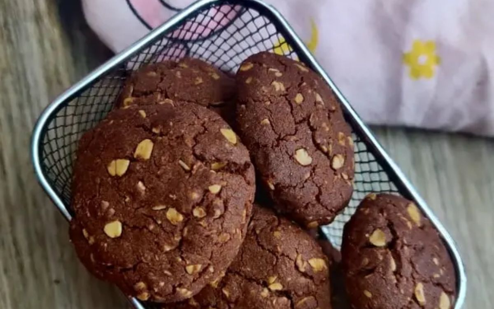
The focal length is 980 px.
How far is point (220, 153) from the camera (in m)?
0.32
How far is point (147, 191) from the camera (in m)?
0.32
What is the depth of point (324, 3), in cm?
40.8
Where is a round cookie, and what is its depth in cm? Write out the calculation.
Position in the image: (160, 200)
Opposite edges: (140, 298), (182, 102)
Size in pixels = √((182 − 140)² + (298 − 102)²) = 200 px
True size ≈ 6.6 cm
Distance from the camera = focal length × true size / size in pixels = 980 × 6.6 / 200 = 32.3 cm
